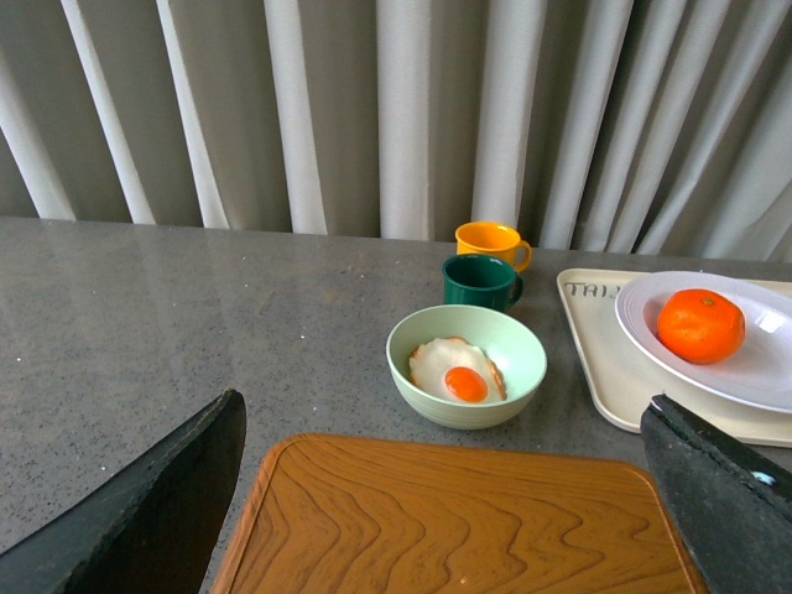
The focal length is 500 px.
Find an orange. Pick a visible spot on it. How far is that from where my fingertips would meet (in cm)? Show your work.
Where the fingertips would meet: at (438, 408), depth ≈ 10.2 cm
Orange: at (699, 324), depth ≈ 45.4 cm
Ahead = object depth - fingertip depth = 45.4 - 10.2 = 35.2 cm
Right of the fingertips ≈ 27.4 cm
Down from the fingertips ≈ -0.2 cm
Distance = sqrt(ahead^2 + right^2 + down^2) = sqrt(35.2^2 + 27.4^2 + (-0.2)^2) = 44.6 cm
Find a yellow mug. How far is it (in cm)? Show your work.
Location: (488, 238)
Opposite edges: (455, 231), (531, 254)
Apparent span = sqrt((531 - 455)^2 + (254 - 231)^2) = 79 px
Real span ≈ 9.9 cm
Depth = focal length * real span / apparent span = 500 * 9.9 / 79 = 62.7 cm
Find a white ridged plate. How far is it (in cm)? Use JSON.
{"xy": [755, 378], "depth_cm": 46.6}
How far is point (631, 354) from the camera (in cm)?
49.7
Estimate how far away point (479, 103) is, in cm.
61.6
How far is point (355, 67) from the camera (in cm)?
61.1
